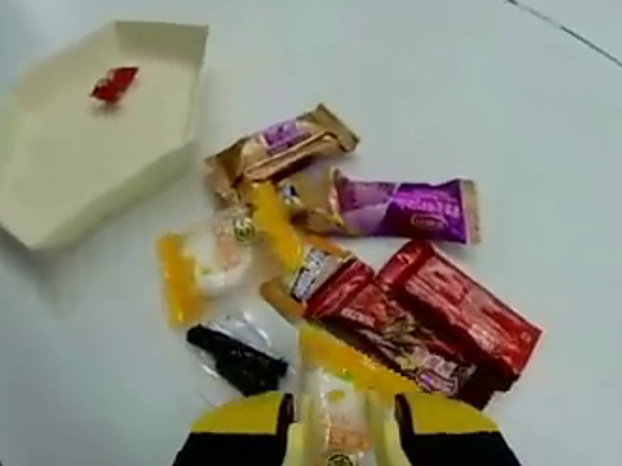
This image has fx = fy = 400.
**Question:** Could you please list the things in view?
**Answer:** Wrapped snacks, a shallow tray, a tabletop and gripper fingers.

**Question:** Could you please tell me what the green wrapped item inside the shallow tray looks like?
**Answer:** The wrapped item inside the tray is actually red, and it is small and shiny.

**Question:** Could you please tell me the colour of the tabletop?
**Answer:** The tabletop is white or very pale grey.

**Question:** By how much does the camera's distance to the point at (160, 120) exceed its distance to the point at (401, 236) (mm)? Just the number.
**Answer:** 55

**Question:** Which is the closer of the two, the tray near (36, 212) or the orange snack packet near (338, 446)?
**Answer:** orange snack packet

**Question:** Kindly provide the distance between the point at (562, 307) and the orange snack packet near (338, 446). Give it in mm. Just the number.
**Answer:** 138

